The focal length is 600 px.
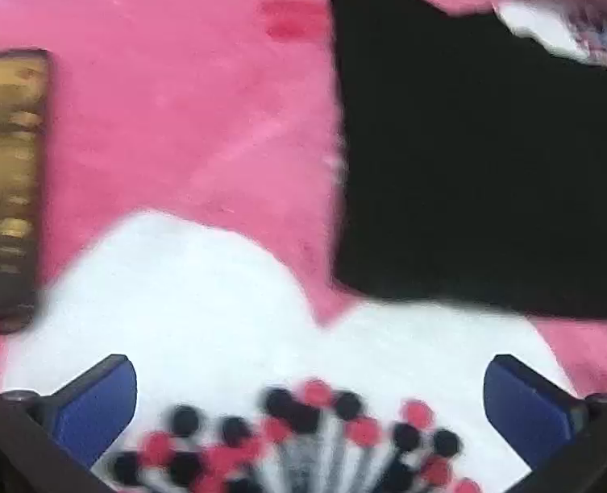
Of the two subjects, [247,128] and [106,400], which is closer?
[106,400]

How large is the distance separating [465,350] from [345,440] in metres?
0.059

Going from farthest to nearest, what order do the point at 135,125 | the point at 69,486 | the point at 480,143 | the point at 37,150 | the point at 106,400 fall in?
the point at 480,143, the point at 135,125, the point at 37,150, the point at 106,400, the point at 69,486

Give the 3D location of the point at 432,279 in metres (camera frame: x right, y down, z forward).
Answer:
(0.047, 0.012, 0.218)

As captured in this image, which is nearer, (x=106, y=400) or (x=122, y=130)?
(x=106, y=400)

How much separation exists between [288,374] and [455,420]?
0.186 ft

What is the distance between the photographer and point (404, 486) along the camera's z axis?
6.54 inches

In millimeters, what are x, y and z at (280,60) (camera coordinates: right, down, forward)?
(-12, -102, 317)

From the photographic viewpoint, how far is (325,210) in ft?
0.770

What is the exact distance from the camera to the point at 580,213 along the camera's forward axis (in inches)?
10.65

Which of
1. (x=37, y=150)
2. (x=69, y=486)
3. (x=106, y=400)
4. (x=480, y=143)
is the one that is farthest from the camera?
(x=480, y=143)

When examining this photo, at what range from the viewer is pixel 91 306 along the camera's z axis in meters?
0.177

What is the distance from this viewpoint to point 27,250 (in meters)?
0.184

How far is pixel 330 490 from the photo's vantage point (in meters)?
0.161

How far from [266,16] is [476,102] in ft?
0.463

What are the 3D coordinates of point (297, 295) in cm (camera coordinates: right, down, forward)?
(-0.2, 1.7, 20.5)

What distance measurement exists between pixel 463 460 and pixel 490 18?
0.367 meters

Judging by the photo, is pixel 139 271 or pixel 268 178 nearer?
pixel 139 271

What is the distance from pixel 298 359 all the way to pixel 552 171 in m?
0.183

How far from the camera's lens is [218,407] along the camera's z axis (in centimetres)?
17.0

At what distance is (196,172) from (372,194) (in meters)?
0.071

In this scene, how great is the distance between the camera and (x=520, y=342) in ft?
0.700

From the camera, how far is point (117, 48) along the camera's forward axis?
0.963 feet
